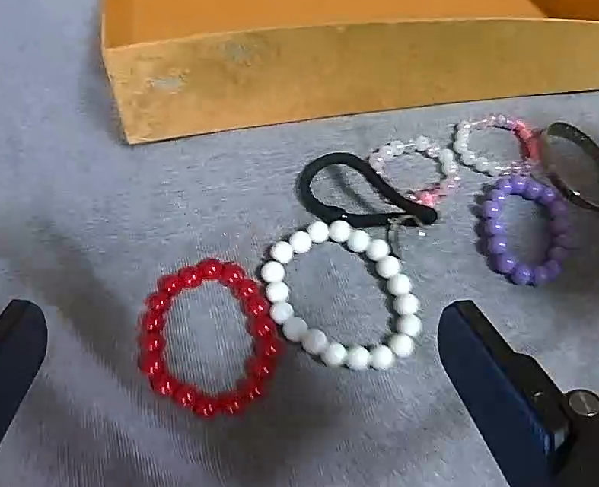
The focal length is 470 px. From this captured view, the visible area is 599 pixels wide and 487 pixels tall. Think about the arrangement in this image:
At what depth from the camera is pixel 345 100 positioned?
9.50 inches

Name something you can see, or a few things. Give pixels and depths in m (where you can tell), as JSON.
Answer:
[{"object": "red bracelet", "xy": [209, 338]}, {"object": "orange box", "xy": [361, 68], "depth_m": 0.224}]

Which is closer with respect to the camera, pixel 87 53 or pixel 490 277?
pixel 490 277

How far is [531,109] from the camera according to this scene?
269 mm

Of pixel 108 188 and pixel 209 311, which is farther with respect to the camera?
pixel 108 188

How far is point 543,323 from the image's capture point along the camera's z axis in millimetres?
193

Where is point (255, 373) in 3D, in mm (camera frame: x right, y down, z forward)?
(-16, 51, 177)

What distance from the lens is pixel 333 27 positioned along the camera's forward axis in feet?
0.65

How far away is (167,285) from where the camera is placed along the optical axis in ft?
0.63

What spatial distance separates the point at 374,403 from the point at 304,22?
9.73 inches

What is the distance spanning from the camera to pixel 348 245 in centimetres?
20.9

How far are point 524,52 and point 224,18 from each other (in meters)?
0.20

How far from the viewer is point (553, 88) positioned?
10.77 inches

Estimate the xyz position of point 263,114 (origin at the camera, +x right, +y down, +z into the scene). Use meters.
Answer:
(-0.018, -0.067, 0.237)

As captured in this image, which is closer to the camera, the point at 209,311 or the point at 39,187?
the point at 209,311

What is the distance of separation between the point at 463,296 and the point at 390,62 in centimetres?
12.1

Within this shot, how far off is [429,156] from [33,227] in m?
0.21

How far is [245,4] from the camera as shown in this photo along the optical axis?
307 mm
